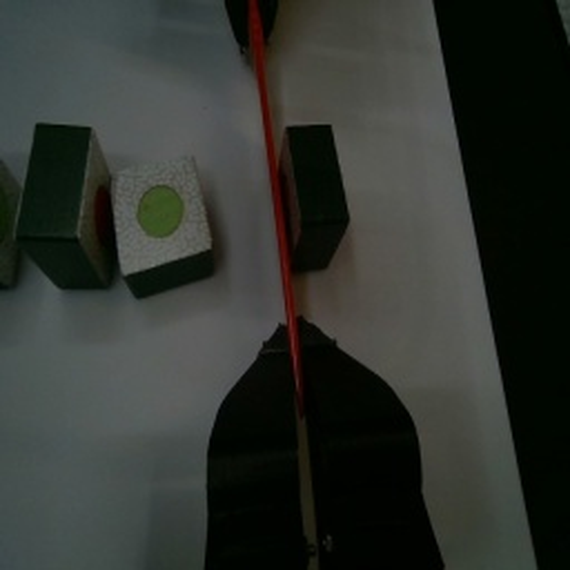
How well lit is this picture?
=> It is dimly lit, so the dark objects show little detail.
Which would the camera see as farther away: the spot at pixel [217, 123] or the spot at pixel [76, 341]?
=> The spot at pixel [217, 123]
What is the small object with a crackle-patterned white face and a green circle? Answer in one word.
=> Block
What's the distance between the lone block @ [317, 190] and the spot at pixel [38, 232]?
=> Roughly 8.6 cm
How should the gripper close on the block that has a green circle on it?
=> Close gently on two opposite sides so the block doesn't twist or knock its neighbour.
Tell me if the spot at pixel [261, 310] is farther away than the spot at pixel [38, 232].
=> Yes
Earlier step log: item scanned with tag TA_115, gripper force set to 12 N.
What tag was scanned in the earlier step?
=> TA_115
